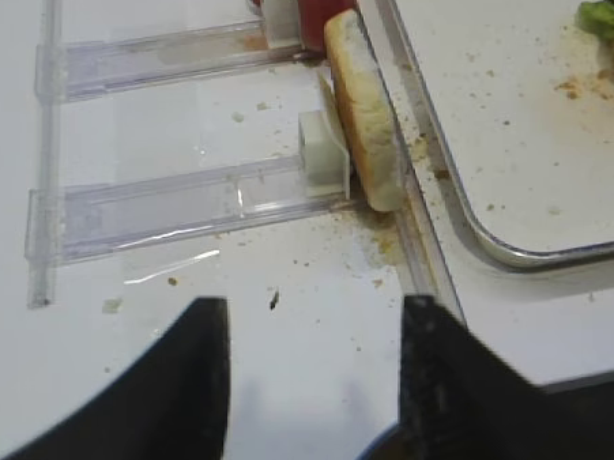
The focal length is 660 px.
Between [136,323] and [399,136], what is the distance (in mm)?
164

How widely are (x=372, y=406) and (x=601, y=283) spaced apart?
131mm

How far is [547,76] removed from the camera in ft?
1.32

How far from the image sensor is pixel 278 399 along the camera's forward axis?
315mm

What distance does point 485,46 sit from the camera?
1.359 ft

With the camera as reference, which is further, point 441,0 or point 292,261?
point 441,0

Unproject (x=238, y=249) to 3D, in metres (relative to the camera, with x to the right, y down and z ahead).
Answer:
(-0.036, 0.010, 0.356)

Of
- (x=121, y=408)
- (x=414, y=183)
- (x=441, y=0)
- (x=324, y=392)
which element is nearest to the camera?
(x=121, y=408)

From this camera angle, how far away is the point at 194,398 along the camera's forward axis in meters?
0.09

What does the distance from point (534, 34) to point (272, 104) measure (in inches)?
6.79

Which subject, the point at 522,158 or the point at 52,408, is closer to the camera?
the point at 52,408

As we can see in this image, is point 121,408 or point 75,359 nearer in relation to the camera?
point 121,408

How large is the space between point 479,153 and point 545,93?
6.5 cm

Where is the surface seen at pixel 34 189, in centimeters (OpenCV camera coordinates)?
(-15.4, -2.3, 37.9)

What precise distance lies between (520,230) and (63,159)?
260 millimetres

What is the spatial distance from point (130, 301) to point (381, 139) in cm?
15.2

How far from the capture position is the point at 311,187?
0.36 m

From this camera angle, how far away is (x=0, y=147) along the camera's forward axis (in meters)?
0.40

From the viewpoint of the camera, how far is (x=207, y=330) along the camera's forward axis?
10.2cm

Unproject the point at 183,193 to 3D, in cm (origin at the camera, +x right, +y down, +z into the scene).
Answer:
(-7.0, -2.0, 37.6)

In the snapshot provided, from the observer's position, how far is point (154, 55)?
0.43 metres

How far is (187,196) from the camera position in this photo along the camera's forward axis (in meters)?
0.37

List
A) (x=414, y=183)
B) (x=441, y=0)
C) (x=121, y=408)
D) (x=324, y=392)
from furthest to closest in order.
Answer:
(x=441, y=0)
(x=414, y=183)
(x=324, y=392)
(x=121, y=408)
